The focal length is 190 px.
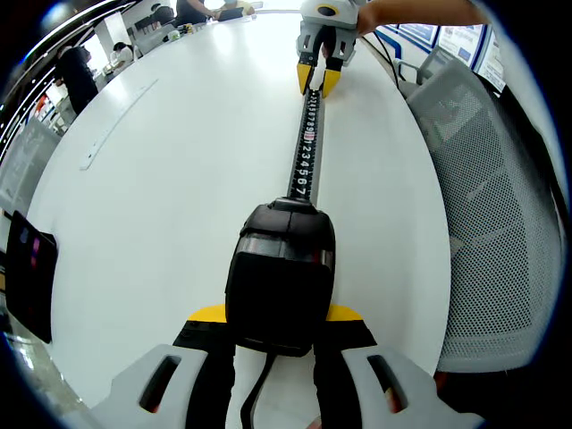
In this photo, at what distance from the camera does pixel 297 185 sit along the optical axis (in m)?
0.17

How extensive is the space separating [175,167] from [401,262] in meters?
0.27

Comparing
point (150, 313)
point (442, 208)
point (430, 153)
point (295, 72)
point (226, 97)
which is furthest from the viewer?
point (295, 72)

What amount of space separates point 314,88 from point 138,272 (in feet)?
1.15

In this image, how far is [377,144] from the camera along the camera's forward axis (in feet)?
0.68

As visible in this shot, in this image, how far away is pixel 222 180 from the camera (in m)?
0.19

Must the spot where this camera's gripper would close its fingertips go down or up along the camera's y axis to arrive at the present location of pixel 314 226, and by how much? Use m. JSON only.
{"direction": "up", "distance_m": 0.055}

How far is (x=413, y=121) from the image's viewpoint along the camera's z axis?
23.1cm

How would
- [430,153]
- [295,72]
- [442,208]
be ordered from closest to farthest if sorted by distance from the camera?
[442,208] → [430,153] → [295,72]

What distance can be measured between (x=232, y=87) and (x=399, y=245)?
1.127 ft

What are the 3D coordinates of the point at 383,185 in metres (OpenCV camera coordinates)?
(0.113, -0.035, 0.184)

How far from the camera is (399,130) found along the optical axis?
22.1 centimetres

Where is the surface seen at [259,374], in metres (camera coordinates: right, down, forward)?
(-0.017, 0.130, 0.115)

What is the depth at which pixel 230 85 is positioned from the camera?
0.891ft

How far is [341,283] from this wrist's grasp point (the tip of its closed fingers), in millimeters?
58

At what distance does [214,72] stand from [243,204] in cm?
34.6

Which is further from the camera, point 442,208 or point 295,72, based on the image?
point 295,72

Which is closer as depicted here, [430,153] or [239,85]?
[430,153]

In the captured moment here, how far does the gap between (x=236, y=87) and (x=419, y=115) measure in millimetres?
337

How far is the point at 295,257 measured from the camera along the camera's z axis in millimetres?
65

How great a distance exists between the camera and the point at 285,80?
271 millimetres

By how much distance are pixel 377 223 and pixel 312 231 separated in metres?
0.13

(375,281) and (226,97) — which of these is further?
(226,97)

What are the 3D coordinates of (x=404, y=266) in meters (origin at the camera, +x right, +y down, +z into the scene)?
(0.120, 0.049, 0.151)

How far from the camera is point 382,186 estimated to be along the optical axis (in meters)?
0.18

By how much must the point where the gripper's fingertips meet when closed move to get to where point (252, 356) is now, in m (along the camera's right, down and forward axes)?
(-0.027, 0.055, 0.007)

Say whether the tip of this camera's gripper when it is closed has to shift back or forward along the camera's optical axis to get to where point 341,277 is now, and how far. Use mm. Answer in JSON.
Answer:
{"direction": "forward", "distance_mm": 35}
